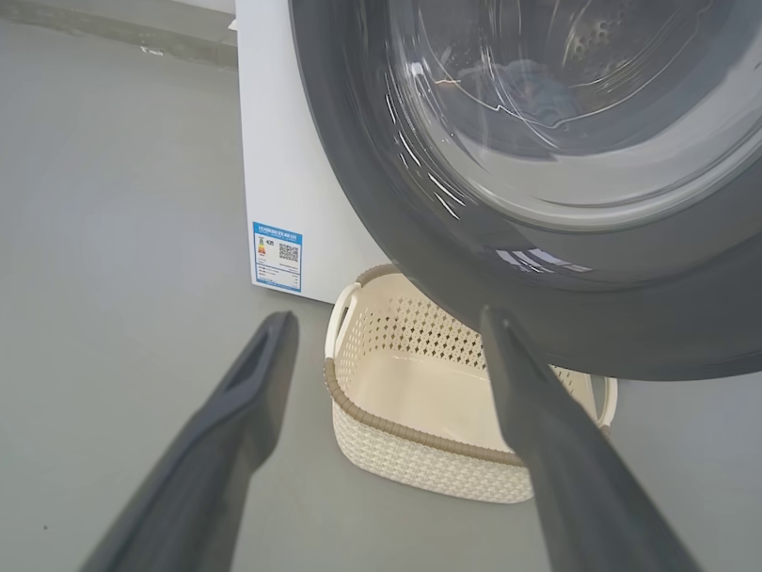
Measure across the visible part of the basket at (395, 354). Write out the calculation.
Actual span ≈ 23.1 cm
Opposite edges: (367, 272), (445, 493)
Span in pixels = √((445 − 367)² + (493 − 272)²) = 234 px
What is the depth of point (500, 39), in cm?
40.5
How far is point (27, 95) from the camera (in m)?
0.873
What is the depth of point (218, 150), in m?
0.845
